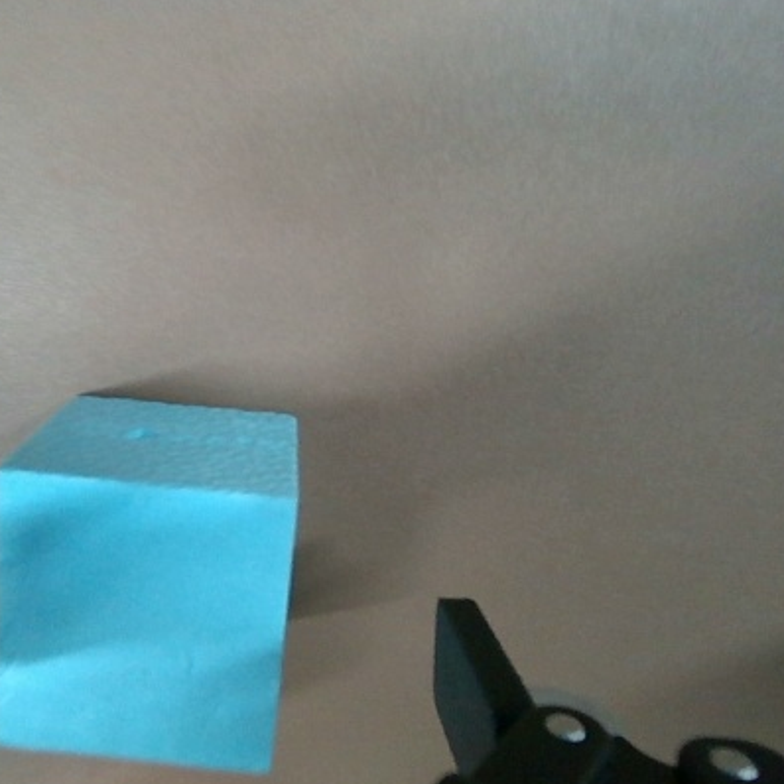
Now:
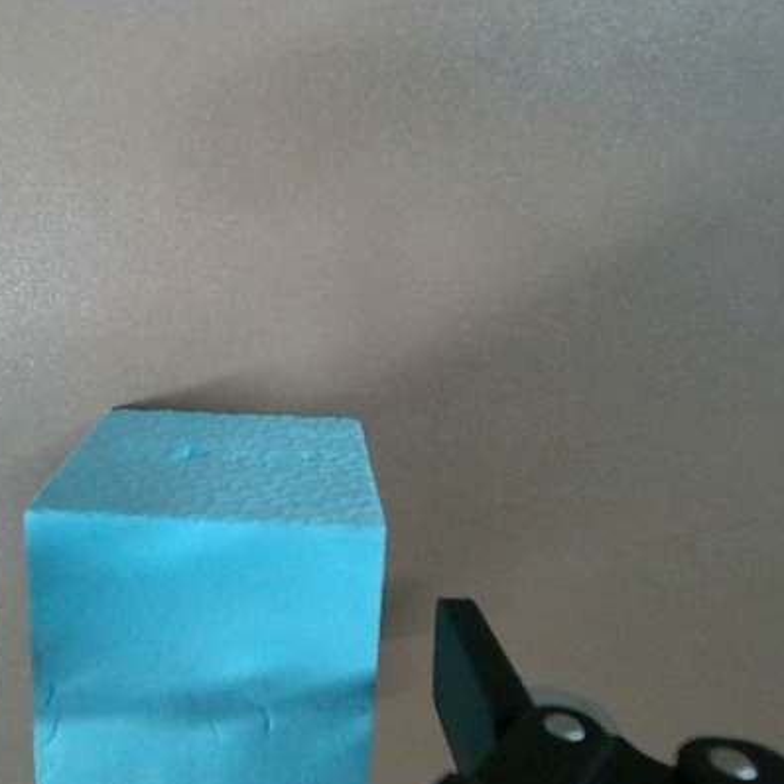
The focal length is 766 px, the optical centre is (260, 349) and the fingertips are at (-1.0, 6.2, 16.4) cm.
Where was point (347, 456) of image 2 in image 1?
[278, 443]
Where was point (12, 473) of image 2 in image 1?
out of view
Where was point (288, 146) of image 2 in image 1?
[248, 174]
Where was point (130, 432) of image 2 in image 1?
[92, 414]
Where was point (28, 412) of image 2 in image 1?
[7, 396]
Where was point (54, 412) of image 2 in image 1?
[30, 397]
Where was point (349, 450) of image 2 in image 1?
[281, 439]
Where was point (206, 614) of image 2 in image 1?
[144, 567]
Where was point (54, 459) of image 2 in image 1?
[25, 435]
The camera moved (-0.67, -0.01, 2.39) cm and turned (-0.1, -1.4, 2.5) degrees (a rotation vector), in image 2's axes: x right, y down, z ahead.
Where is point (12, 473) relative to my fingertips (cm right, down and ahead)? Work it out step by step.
Match in image 1: out of view, so can't triangulate
Depth: about 18.5 cm
Right of the camera = (x - centre x) * depth / focal length = (12 - 260) * 18.5 / 766 = -6.0 cm
Down from the camera = (y - centre y) * depth / focal length = (473 - 349) * 18.5 / 766 = 3.0 cm
From the fingertips = (right, down, depth) - fingertips = (-6.0, 3.0, 18.5) - (-1.0, 6.2, 16.4) = (-5.0, -3.2, 2.1) cm
Is that point where the fingertips would close? no
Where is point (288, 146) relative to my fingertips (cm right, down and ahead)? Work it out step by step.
Match in image 1: (248, 174)
Lens distortion: small
Corrected for the turn = (248, 174) rotated by (0.1, 1.4, -2.5) degrees = (259, 173)
Parallax in x = 259 - 288 = -29 px
Pixels from centre = 259 - 260 = -1 px
Depth = (focal length * move right - pixels from centre * move ahead) / parallax = (766 * (-0.67) - (-1) * 2.39) / (-29) = (-513.22 - (-2.39)) / (-29) = -510.83 / (-29) = 17.6 cm
Right of the camera = (x - centre x) * depth / focal length = (288 - 260) * 17.6 / 766 = 0.6 cm
Down from the camera = (y - centre y) * depth / focal length = (146 - 349) * 17.6 / 766 = -4.7 cm
From the fingertips = (right, down, depth) - fingertips = (0.6, -4.7, 17.6) - (-1.0, 6.2, 16.4) = (1.6, -10.9, 1.2) cm
Is that point where the fingertips would close? no
